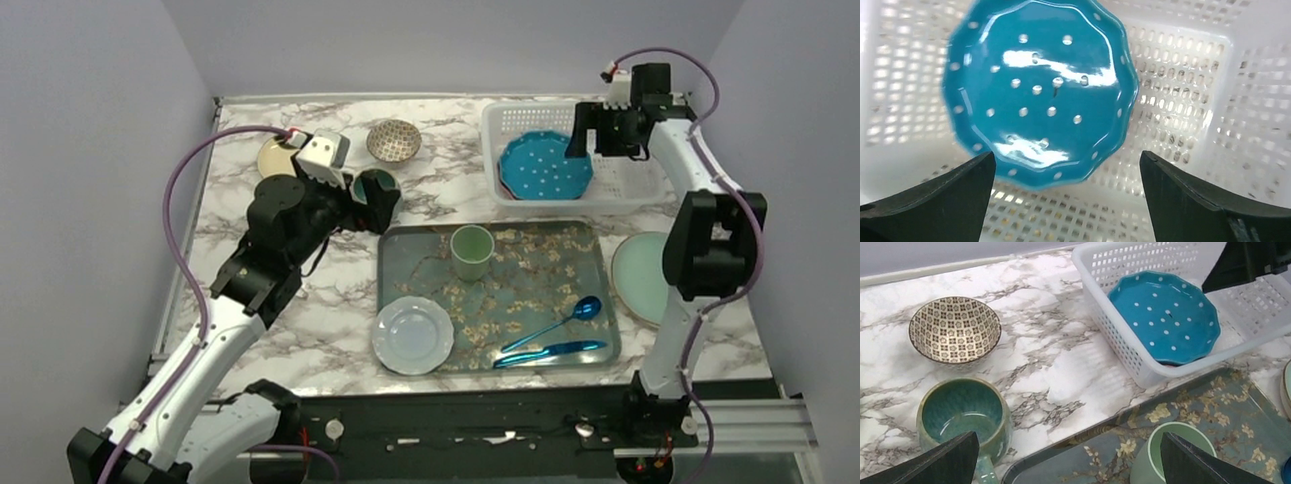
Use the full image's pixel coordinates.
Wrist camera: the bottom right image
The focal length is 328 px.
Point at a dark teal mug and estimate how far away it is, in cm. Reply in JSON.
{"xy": [964, 416], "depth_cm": 41.6}
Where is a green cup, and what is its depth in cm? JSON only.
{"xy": [1147, 477], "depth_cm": 35.6}
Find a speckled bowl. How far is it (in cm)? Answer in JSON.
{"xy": [954, 329], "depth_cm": 48.1}
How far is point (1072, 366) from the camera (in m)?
0.514
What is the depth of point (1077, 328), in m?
0.557
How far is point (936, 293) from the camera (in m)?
0.536
